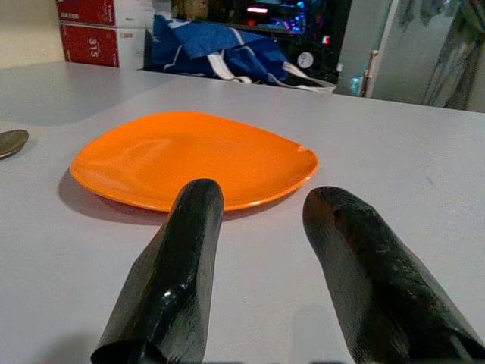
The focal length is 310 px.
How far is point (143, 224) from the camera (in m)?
0.21
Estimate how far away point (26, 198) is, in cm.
23.1
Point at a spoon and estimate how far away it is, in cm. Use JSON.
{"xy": [12, 140], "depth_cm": 30.7}
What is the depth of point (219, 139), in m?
0.36
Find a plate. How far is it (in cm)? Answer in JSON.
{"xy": [139, 164], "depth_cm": 29.0}
